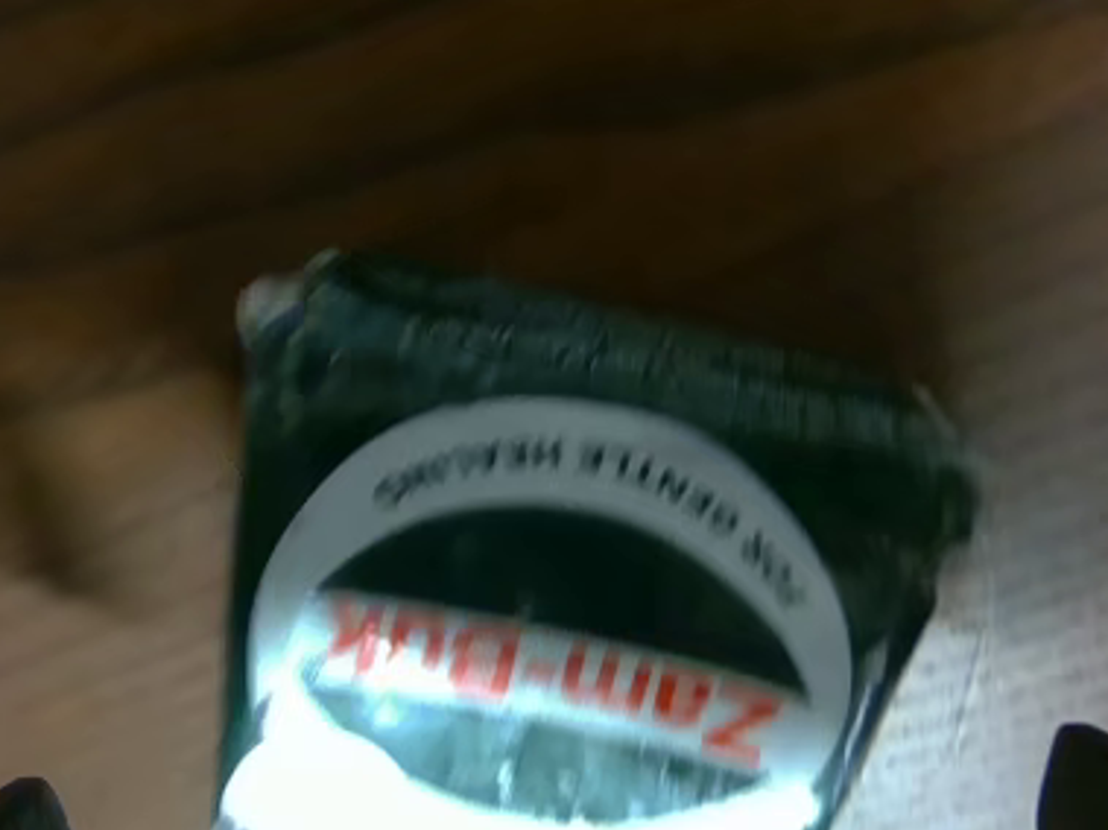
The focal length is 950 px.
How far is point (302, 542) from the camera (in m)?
0.09
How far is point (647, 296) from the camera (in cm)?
9.9
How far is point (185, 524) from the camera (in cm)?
11.2
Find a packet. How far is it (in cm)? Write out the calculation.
Pixel: (606, 518)
Edges: (236, 541), (892, 690)
Span in the image = sqrt((892 - 236)^2 + (690 - 541)^2) = 673 px
True span: about 6.0 cm
Depth = focal length * true span / span in the image = 950 * 6.0 / 673 = 8.5 cm
